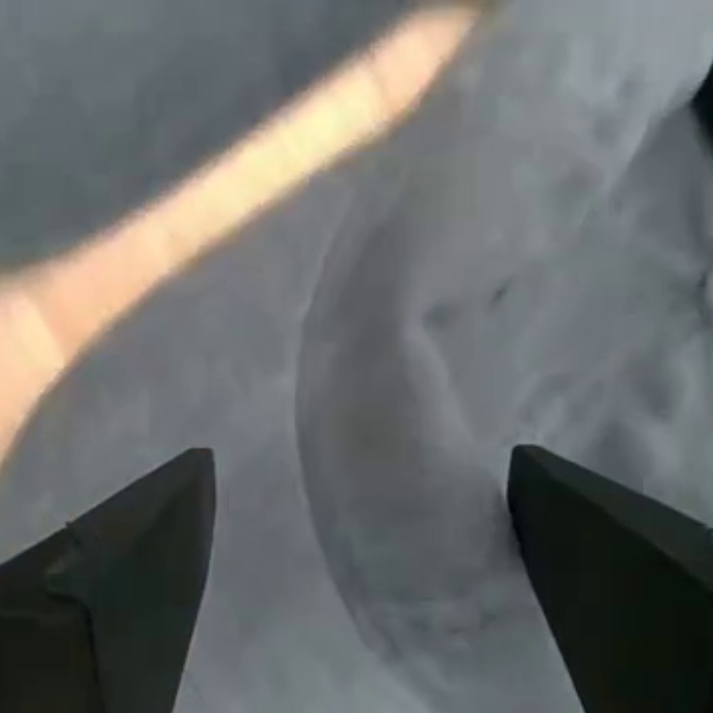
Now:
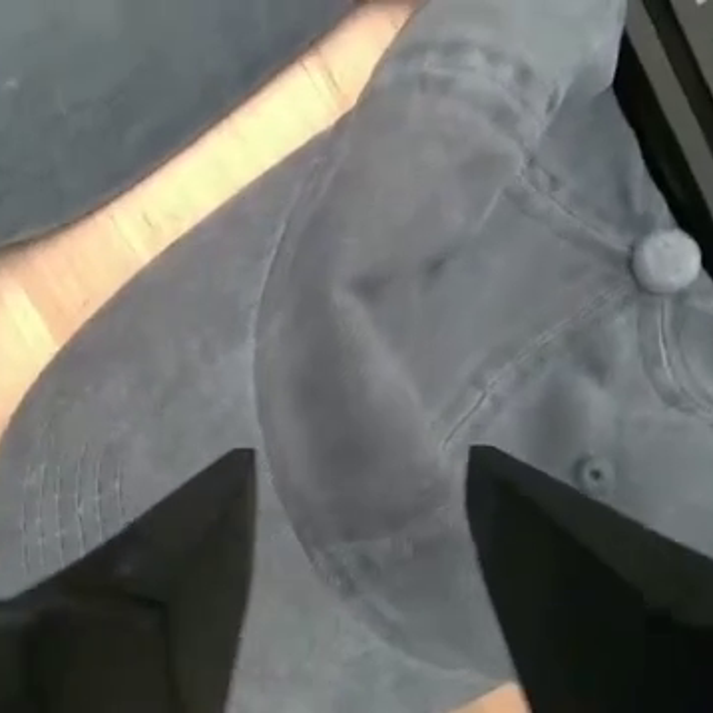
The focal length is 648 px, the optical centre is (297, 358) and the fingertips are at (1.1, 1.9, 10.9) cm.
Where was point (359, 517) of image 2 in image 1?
[413, 576]
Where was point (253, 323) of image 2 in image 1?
[295, 348]
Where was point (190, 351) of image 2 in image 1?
[221, 376]
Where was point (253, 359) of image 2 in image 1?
[295, 390]
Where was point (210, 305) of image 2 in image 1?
[245, 326]
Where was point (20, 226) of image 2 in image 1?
[33, 235]
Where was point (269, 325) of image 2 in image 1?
[313, 358]
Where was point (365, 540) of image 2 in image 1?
[419, 602]
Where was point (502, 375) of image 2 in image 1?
[555, 408]
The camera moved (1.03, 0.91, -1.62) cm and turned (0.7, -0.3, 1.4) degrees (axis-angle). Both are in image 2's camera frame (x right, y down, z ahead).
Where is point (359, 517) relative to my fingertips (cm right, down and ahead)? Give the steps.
Same point in image 1: (413, 576)
Lens distortion: small
Corrected for the turn = (413, 576) rotated by (-0.7, 0.3, -1.4) degrees = (422, 582)
Parallax in y = 582 − 517 = 65 px
Pixels from centre = 582 − 358 = 224 px
Depth = (focal length × move down − pixels from centre × move ahead) ÷ parallax = (648 × 0.91 − 224 × (-1.62)) ÷ 65 = (589.68 − (-362.88)) ÷ 65 = 952.56 ÷ 65 = 14.7 cm
Right of the camera = (x − centre x) × depth ÷ focal length = (359 − 297) × 14.7 ÷ 648 = 1.4 cm
Down from the camera = (y − centre y) × depth ÷ focal length = (517 − 358) × 14.7 ÷ 648 = 3.6 cm
From the fingertips = (right, down, depth) − fingertips = (1.4, 3.6, 14.7) − (1.1, 1.9, 10.9) = (0.3, 1.7, 3.8) cm
Between the fingers? no
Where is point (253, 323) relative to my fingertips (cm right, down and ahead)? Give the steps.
Same point in image 1: (295, 348)
Lens distortion: small
Corrected for the turn = (295, 348) rotated by (-0.7, 0.3, -1.4) degrees = (298, 356)
Parallax in x = 298 − 253 = 45 px
Pixels from centre = 298 − 297 = 1 px
Depth = (focal length × move right − pixels from centre × move ahead) ÷ parallax = (648 × 1.03 − 1 × (-1.62)) ÷ 45 = (667.44 − (-1.62)) ÷ 45 = 669.06 ÷ 45 = 14.9 cm
Right of the camera = (x − centre x) × depth ÷ focal length = (253 − 297) × 14.9 ÷ 648 = -1.0 cm
Down from the camera = (y − centre y) × depth ÷ focal length = (323 − 358) × 14.9 ÷ 648 = -0.8 cm
From the fingertips = (right, down, depth) − fingertips = (-1.0, -0.8, 14.9) − (1.1, 1.9, 10.9) = (-2.1, -2.7, 4.0) cm
Between the fingers? no
